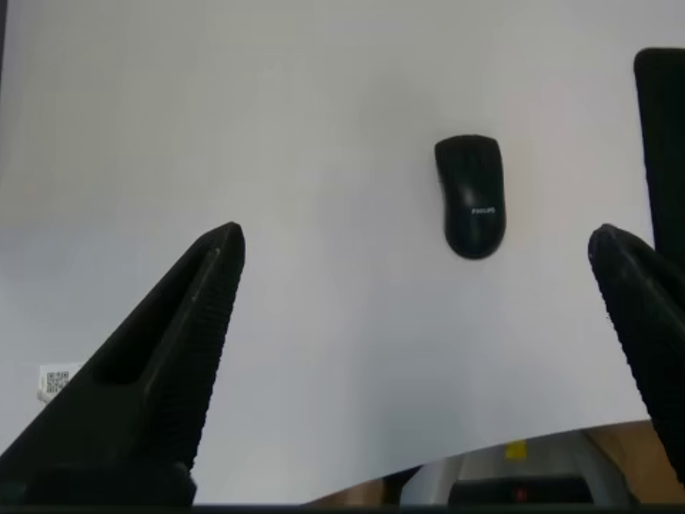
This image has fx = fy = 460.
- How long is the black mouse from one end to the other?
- I'd put the black mouse at 10.7 cm.
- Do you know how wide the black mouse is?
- Approximately 4.9 cm.
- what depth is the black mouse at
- 39.6 cm or so.
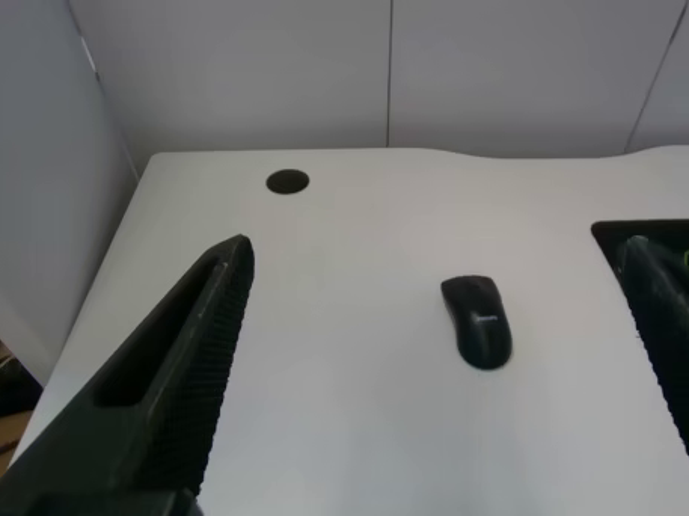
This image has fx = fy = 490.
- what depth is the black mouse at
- 49.4 cm or so.
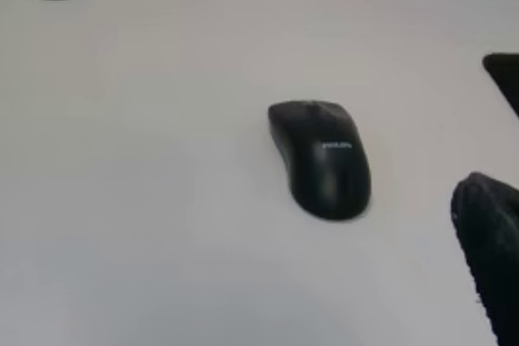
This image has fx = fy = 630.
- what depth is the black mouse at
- 42.1 cm or so.
